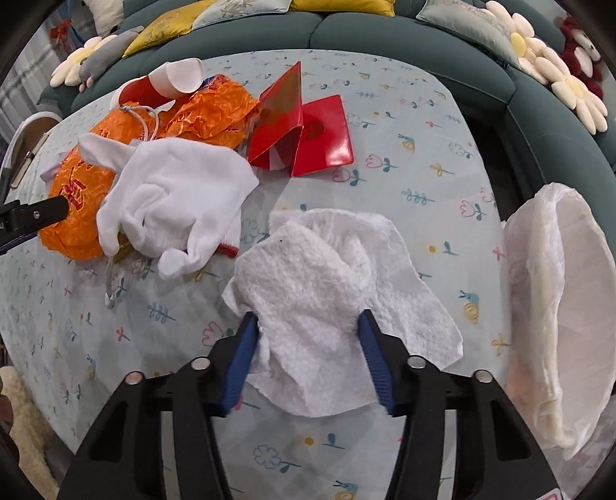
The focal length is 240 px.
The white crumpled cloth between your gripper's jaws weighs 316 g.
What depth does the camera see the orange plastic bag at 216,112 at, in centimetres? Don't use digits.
Fifteen centimetres
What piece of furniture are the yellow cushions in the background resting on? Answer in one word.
sofa
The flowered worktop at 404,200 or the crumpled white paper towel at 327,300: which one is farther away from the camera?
The flowered worktop
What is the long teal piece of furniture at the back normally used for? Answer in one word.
sitting
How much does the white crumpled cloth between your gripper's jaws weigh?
316 g
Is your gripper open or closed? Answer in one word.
open
